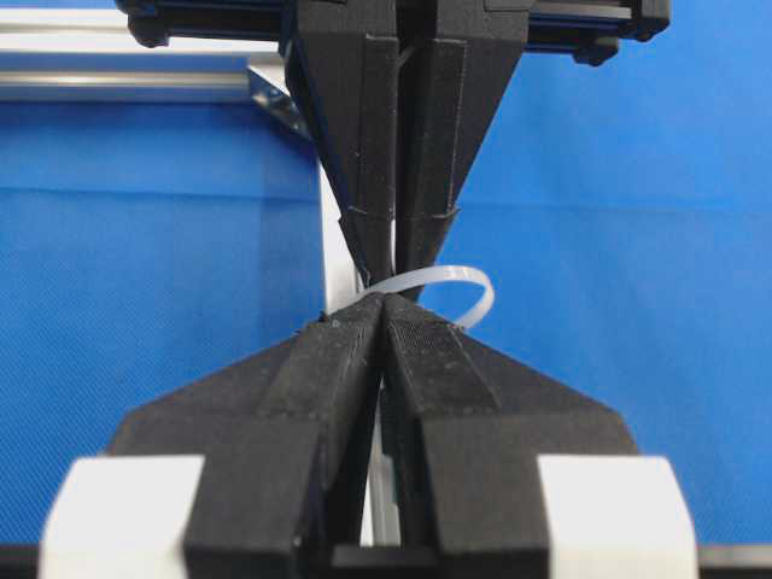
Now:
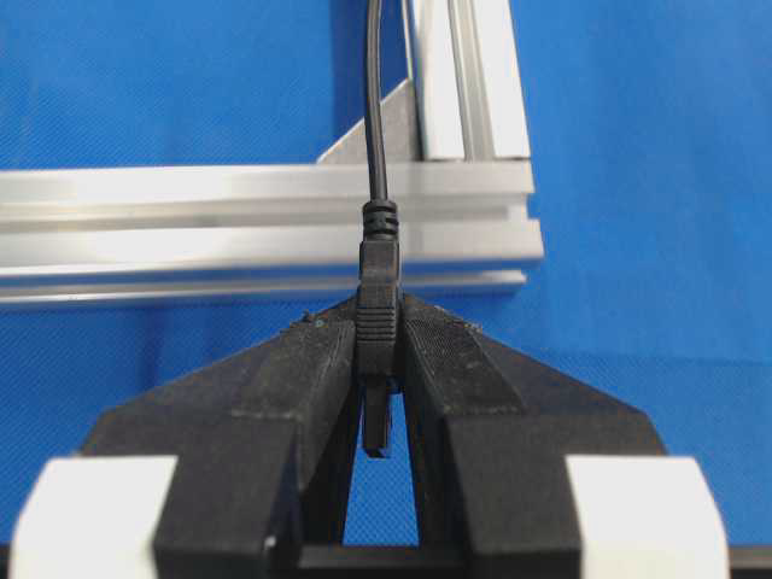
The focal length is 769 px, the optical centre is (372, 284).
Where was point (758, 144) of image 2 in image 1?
out of view
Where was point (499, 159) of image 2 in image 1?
out of view
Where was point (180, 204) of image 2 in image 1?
out of view
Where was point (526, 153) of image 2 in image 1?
out of view
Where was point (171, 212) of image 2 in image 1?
out of view
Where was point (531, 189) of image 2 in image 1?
out of view
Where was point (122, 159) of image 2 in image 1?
out of view
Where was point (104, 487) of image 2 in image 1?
on the gripper
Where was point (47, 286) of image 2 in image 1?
out of view
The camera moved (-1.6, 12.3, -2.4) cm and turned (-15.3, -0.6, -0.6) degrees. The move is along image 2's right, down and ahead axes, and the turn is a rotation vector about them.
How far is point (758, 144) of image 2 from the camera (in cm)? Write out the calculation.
In image 1: out of view, so can't triangulate
Depth by eye ≈ 25.7 cm
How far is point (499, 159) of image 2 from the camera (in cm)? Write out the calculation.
In image 1: out of view, so can't triangulate
Depth by eye ≈ 21.7 cm
